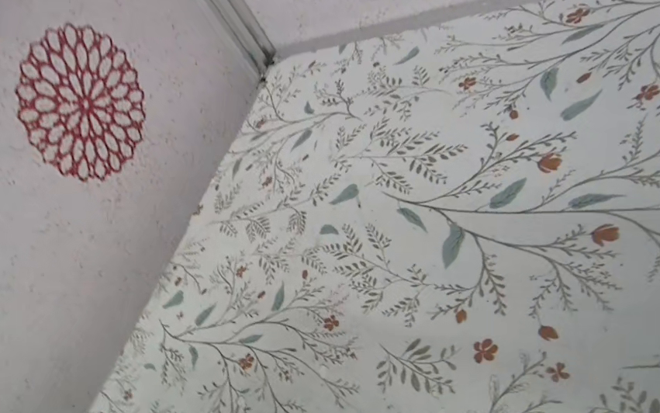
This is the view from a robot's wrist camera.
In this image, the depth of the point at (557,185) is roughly 0.439 metres.
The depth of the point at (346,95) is 0.637 metres.
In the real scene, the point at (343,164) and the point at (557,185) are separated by 0.203 metres, point to point.
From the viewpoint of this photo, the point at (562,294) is 0.387 metres away.
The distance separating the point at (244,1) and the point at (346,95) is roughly 0.242 metres.
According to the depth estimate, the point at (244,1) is 0.768 metres from the camera.
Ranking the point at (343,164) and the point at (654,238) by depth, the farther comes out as the point at (343,164).
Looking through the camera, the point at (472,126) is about 0.516 metres away.
